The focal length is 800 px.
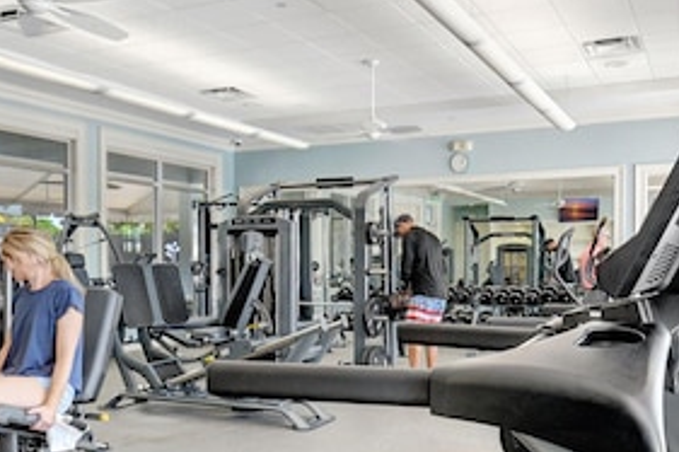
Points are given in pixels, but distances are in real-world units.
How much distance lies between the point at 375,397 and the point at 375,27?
20.0ft

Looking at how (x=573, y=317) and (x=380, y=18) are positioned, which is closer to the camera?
(x=573, y=317)

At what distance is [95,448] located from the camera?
3.51m

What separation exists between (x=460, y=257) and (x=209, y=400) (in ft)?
45.3

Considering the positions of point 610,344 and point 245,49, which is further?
point 245,49

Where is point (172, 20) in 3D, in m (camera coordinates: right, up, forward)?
(-1.30, 1.59, 6.71)

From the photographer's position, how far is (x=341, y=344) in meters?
10.2

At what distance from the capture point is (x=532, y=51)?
750cm

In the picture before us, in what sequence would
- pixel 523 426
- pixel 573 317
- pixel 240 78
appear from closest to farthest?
pixel 523 426 → pixel 573 317 → pixel 240 78

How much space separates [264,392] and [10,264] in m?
2.65

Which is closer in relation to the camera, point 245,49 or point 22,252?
point 22,252

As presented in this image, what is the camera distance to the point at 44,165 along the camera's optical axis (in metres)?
9.48

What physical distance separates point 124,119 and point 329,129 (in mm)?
2685

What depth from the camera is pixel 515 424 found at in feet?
2.79

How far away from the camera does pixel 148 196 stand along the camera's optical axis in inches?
434

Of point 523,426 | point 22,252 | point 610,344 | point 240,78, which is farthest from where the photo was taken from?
point 240,78

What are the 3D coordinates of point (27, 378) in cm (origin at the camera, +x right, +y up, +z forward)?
(-126, -63, 329)

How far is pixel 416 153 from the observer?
11433 mm

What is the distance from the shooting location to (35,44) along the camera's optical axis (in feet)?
24.8

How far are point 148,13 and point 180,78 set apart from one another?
204 centimetres

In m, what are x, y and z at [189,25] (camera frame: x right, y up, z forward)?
(-1.19, 1.59, 6.83)

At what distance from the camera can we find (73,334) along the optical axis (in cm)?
327

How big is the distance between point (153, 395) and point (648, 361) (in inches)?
214
